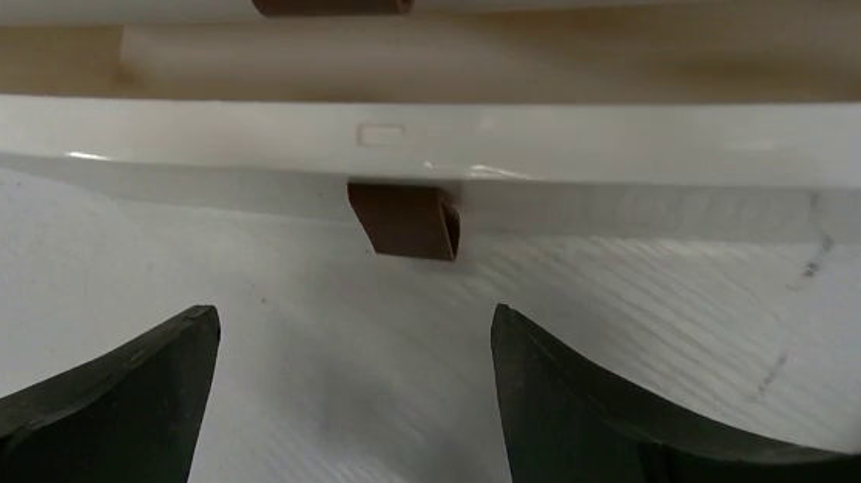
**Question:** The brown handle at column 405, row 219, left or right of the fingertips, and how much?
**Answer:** right: 0.012 m

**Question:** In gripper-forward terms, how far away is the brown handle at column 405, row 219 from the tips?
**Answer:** 0.011 m

